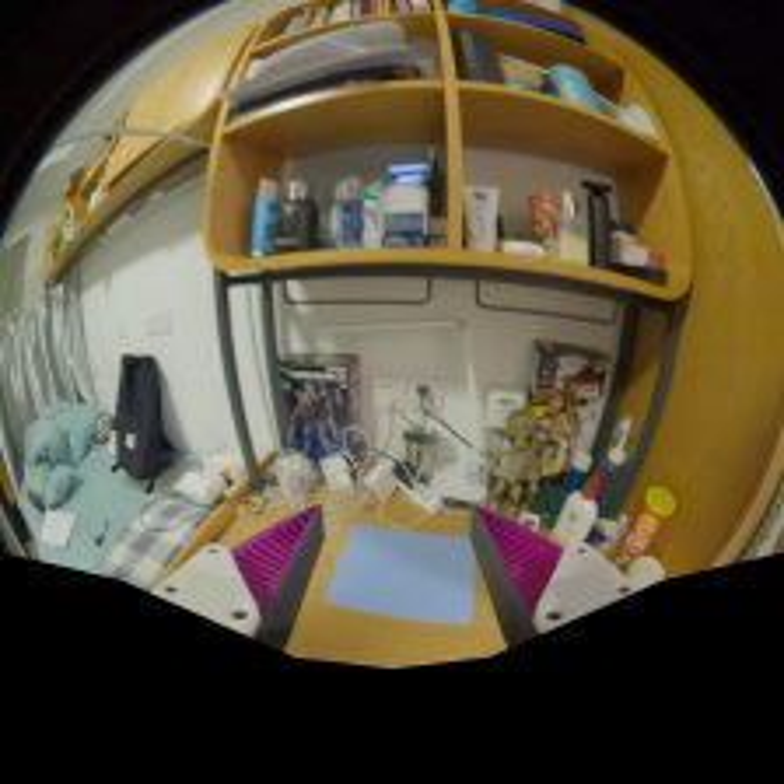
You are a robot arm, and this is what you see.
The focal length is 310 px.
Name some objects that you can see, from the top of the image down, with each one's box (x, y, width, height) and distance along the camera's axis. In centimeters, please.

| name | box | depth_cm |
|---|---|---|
| black bottle | [276, 178, 42, 74] | 41.9 |
| black bottle | [581, 182, 31, 88] | 33.0 |
| white tube | [462, 186, 38, 66] | 38.8 |
| wooden shelf | [217, 248, 465, 53] | 40.0 |
| black backpack | [116, 354, 59, 136] | 87.7 |
| gold robot figurine | [486, 410, 53, 108] | 72.5 |
| white glue bottle | [550, 472, 48, 78] | 46.4 |
| blue rectangular mat | [326, 525, 150, 98] | 51.3 |

